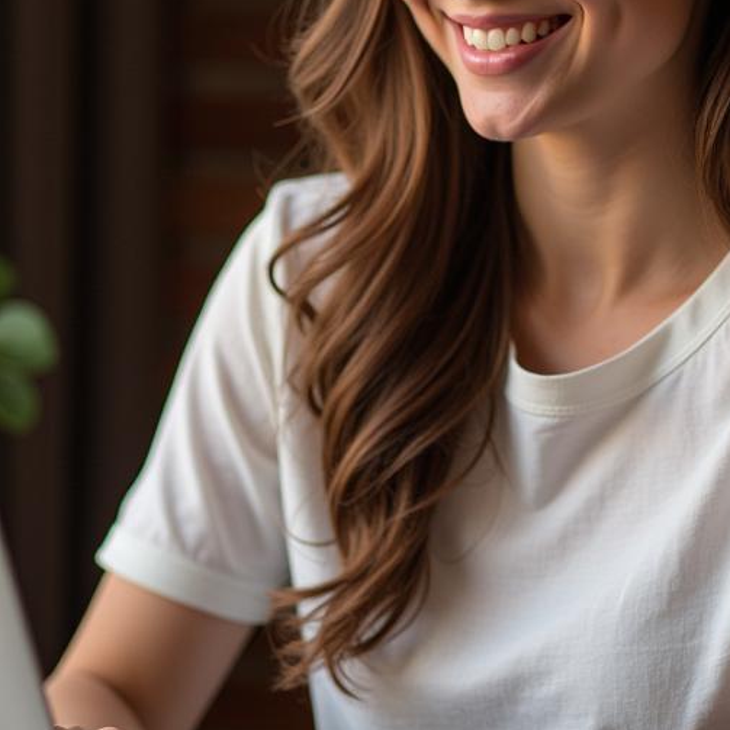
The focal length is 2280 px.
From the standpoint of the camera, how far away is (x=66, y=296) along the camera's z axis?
303 centimetres

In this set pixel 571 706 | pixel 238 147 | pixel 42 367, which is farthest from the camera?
pixel 238 147

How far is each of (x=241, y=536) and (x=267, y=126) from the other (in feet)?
5.30

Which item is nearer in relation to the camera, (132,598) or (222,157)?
(132,598)

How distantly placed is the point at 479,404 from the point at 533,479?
8 centimetres

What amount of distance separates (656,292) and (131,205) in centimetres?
165

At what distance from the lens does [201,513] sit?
1685 millimetres

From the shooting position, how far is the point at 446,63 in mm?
1604

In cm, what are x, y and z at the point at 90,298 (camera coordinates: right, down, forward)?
(-38, -9, 314)

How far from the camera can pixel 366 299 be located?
165 cm

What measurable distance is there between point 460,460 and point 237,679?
170 centimetres

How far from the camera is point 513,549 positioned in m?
1.55

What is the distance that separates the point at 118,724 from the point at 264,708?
1.65m

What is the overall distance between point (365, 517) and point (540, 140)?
0.30 m

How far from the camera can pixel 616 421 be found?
1.54 metres

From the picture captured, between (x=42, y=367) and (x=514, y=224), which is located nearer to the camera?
(x=514, y=224)

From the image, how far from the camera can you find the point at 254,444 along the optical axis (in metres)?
1.70

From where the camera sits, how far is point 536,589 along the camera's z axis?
1.53 meters

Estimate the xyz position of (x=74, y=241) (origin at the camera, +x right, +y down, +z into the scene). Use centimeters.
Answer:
(-39, -17, 310)

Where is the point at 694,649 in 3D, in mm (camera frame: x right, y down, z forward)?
(213, 184, 1480)

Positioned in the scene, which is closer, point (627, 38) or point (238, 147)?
point (627, 38)

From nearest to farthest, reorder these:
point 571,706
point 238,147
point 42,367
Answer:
point 571,706 < point 42,367 < point 238,147

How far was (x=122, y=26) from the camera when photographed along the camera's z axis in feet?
10.2
